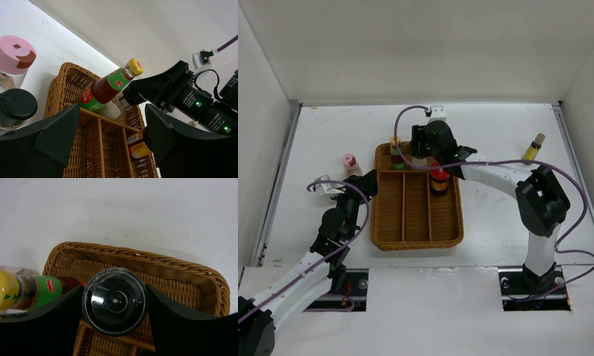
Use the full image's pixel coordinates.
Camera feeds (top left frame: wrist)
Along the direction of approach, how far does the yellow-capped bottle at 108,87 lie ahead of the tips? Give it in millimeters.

105 millimeters

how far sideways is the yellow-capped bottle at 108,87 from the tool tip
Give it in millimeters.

left by 11 millimeters

